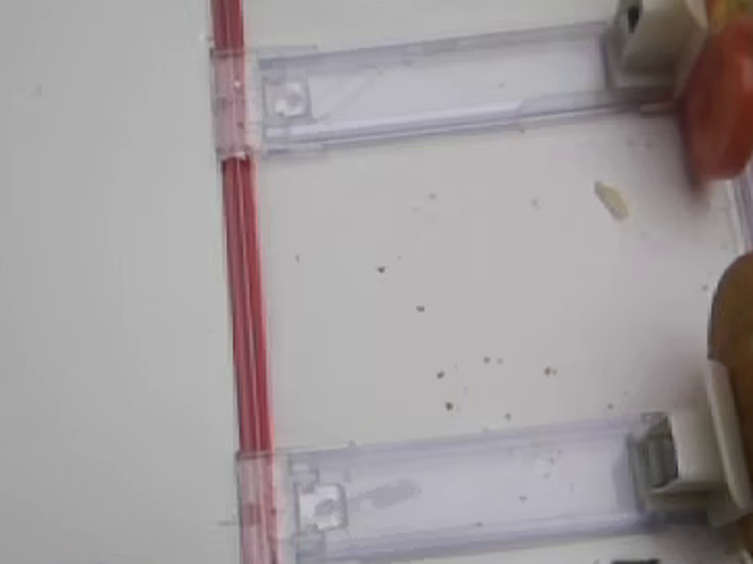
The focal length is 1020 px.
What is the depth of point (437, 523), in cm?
31.3
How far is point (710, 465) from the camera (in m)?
0.271
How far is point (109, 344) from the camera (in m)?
0.331
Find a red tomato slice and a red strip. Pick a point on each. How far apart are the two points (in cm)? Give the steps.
Red tomato slice: at (722, 105), depth ~ 29.2 cm
Red strip: at (246, 236), depth ~ 33.8 cm
Difference in the image plane ~ 14.5 cm
Depth difference = 33.8 - 29.2 = 4.6 cm
Distance = sqrt(difference in the image plane**2 + depth difference**2) = sqrt(14.5**2 + 4.6**2) = 15.2 cm
